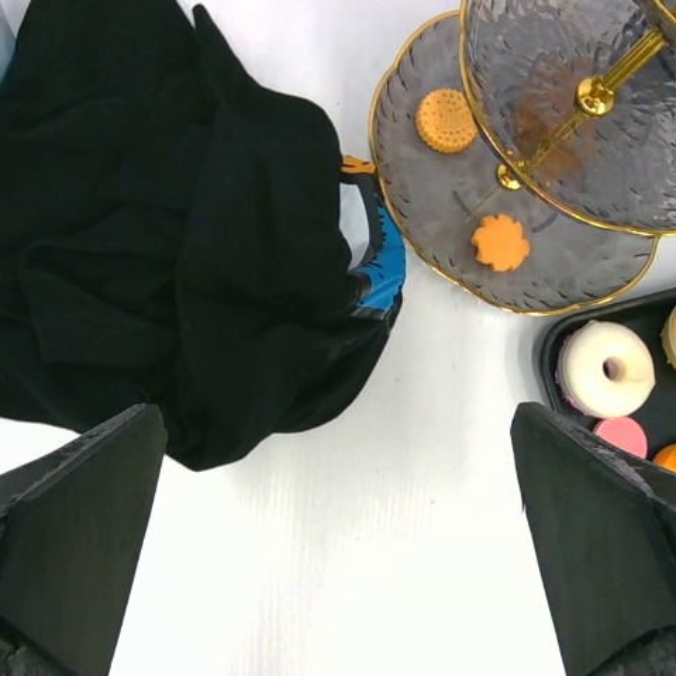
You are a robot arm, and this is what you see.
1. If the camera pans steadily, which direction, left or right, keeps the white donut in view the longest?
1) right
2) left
1
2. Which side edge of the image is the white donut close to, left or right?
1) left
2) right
2
